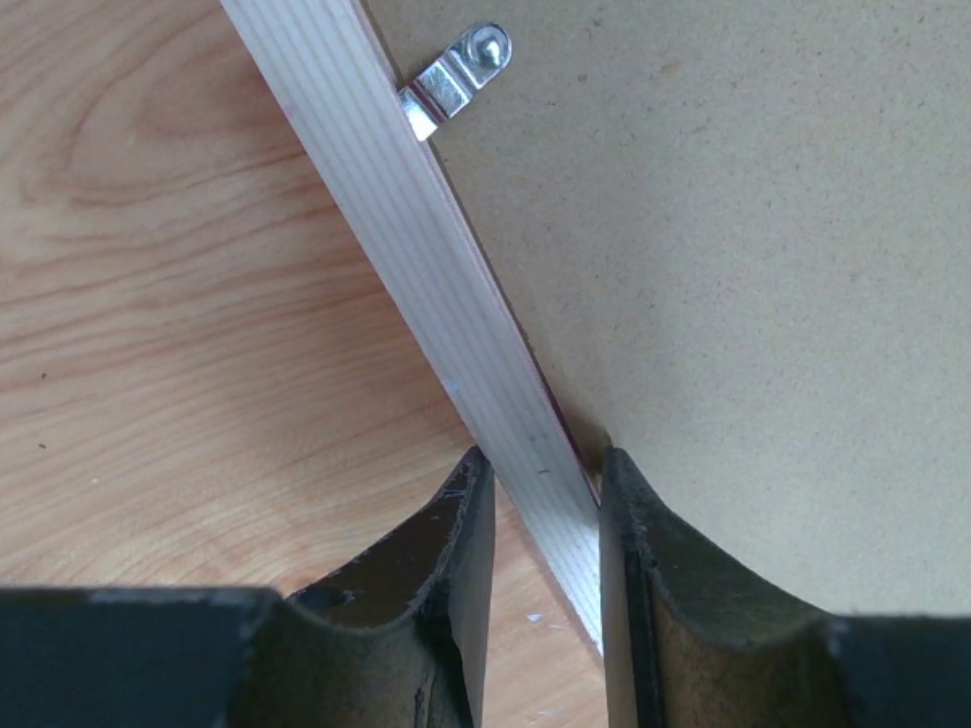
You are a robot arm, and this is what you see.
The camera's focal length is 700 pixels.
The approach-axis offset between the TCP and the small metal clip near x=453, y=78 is 2.7cm.
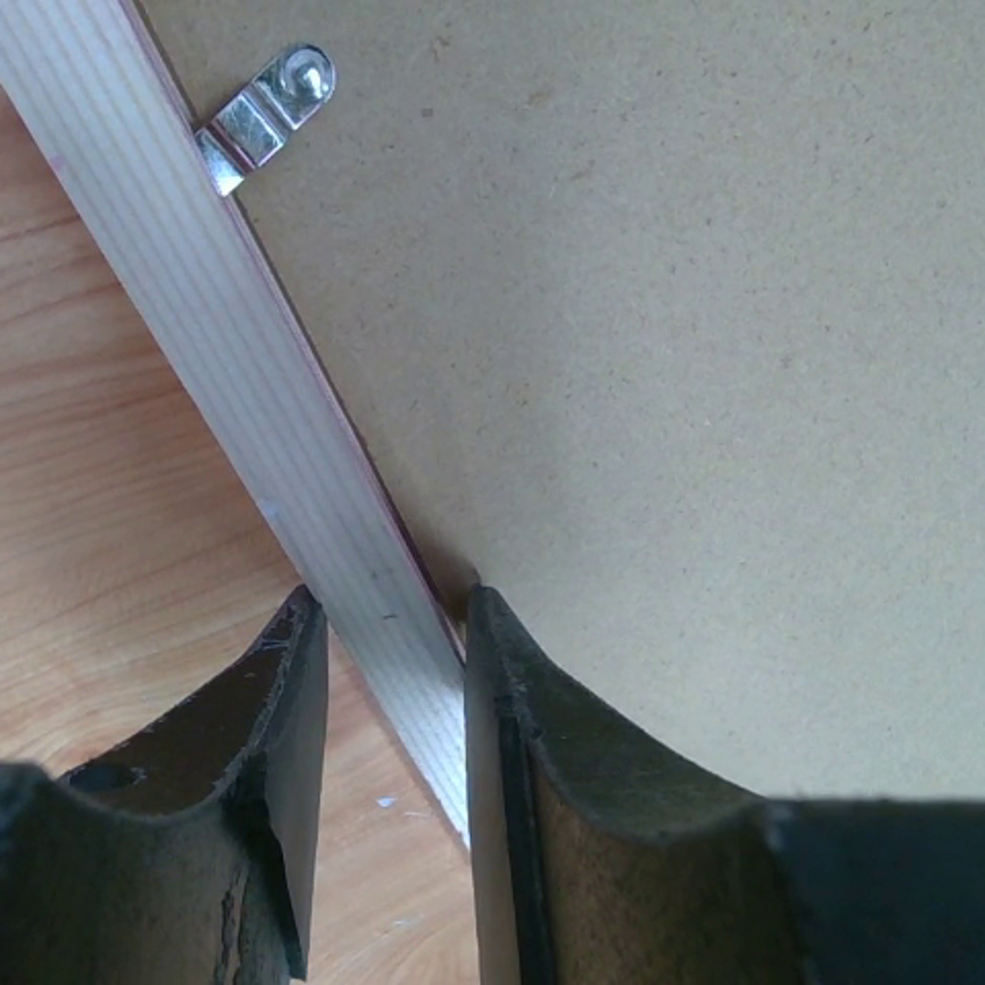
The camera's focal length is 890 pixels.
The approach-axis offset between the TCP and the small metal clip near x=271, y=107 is 2.7cm.
